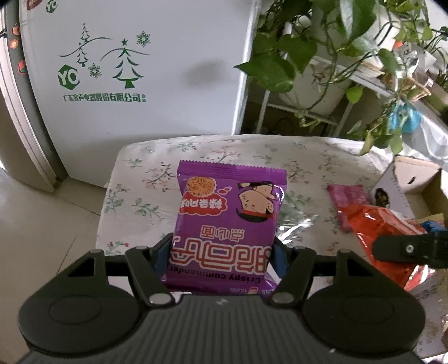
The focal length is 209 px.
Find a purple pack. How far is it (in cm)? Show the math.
Pixel: (228, 221)
Edges: (176, 222), (275, 235)
Span in the image = √((275 − 176)² + (235 − 222)²) = 100 px
Real span ≈ 6.5 cm
Distance from the camera = focal length × real span ÷ span in the image = 209 × 6.5 ÷ 100 = 13.6 cm
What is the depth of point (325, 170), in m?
0.318
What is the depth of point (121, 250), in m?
0.195
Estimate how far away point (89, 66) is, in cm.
26.9
